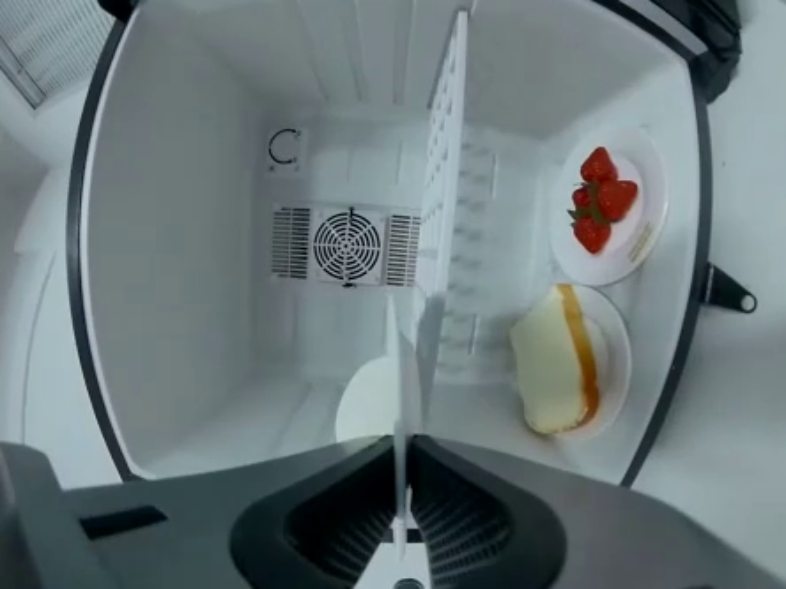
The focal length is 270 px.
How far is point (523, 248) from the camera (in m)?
0.33
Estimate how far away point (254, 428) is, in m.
0.22
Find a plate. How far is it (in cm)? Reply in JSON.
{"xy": [632, 152], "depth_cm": 17.3}
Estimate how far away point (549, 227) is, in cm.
28.6
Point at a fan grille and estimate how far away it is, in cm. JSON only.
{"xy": [346, 243], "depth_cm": 30.6}
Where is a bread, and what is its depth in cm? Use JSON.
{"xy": [554, 340], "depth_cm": 23.9}
